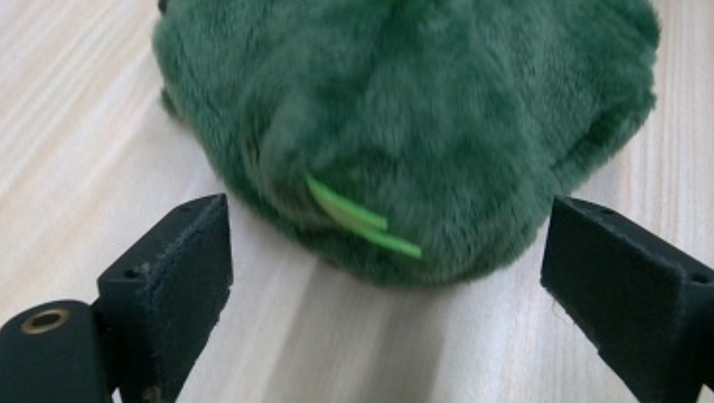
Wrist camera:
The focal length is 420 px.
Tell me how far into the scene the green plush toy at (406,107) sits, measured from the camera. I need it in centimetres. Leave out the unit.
8.6

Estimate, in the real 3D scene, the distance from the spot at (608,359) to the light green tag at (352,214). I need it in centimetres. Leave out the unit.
5.6

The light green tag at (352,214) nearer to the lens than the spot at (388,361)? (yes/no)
yes

